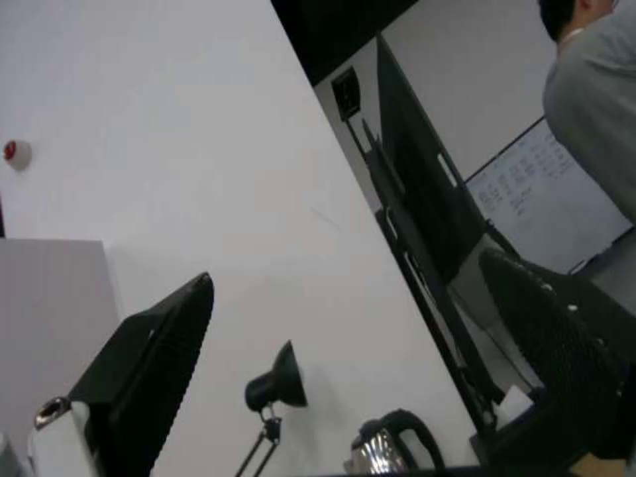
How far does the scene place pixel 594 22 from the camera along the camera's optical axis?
1.061 metres

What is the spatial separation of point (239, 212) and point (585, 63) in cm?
121.1

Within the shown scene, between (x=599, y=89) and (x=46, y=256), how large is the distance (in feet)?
5.823

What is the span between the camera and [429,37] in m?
3.147

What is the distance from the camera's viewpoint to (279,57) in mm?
1143

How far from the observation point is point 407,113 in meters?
0.951

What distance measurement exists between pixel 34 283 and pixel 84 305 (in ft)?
0.437

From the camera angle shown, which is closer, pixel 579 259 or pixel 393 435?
pixel 393 435

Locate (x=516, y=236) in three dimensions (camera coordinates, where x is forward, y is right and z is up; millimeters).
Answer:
(2487, 1550, 29)

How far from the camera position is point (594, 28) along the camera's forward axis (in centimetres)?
104.8

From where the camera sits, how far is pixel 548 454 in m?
0.634

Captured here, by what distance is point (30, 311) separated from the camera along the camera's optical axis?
83.8cm

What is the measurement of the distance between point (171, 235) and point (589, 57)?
1.465 meters

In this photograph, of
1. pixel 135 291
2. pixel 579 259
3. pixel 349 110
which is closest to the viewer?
pixel 135 291

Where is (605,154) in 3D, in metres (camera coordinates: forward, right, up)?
(1.115, 1.009, 0.230)

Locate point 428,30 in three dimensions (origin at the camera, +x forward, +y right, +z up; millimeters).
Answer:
(3163, 1101, 1583)

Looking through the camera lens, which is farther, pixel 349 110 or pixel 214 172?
pixel 349 110

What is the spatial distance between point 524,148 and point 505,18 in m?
1.112

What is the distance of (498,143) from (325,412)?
8.899ft

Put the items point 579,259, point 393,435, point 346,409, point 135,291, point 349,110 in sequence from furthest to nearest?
point 579,259 > point 349,110 > point 135,291 > point 346,409 > point 393,435

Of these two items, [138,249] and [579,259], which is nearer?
[138,249]

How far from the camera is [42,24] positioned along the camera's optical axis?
4.840 ft

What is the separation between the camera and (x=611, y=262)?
2.370 meters
